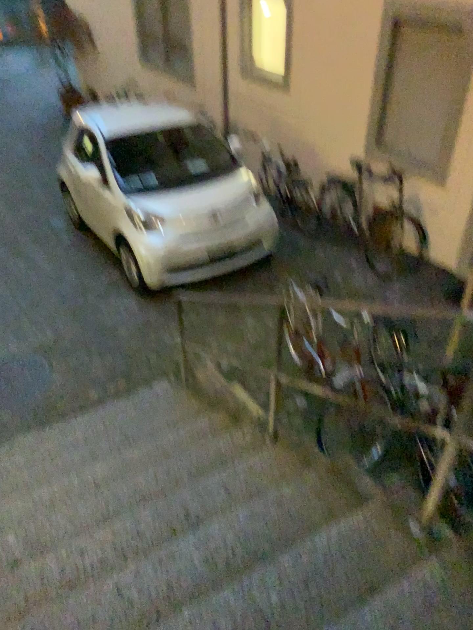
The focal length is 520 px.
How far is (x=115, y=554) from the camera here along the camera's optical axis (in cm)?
217

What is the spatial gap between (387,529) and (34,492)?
6.76 ft

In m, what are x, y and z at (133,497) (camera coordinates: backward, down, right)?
(-2.64, 0.96, -0.52)

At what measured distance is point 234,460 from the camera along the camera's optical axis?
2.75 metres

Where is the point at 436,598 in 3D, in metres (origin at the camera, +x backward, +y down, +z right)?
(-1.50, 0.84, 0.58)

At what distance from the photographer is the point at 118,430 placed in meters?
3.64

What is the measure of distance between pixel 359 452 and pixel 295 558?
2.00 metres

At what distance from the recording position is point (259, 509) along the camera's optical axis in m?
2.18

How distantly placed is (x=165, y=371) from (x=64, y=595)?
261cm

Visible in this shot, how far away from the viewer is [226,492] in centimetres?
245

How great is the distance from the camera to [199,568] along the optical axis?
1903 millimetres

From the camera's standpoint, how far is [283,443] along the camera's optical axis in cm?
369

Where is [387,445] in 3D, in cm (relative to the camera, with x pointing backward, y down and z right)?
(-367, 97, 107)

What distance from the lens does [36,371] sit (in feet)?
15.3

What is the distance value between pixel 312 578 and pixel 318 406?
7.85 ft

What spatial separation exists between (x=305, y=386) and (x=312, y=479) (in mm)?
1909

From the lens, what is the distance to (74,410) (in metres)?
4.21
